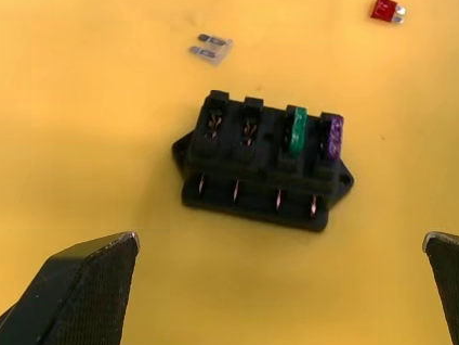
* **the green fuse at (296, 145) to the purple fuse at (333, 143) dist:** 1.5 cm
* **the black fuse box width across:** 4.7 cm
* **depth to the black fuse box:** 17.1 cm
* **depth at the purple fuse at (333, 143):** 16.7 cm
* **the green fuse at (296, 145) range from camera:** 16.7 cm
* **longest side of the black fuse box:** 8.2 cm
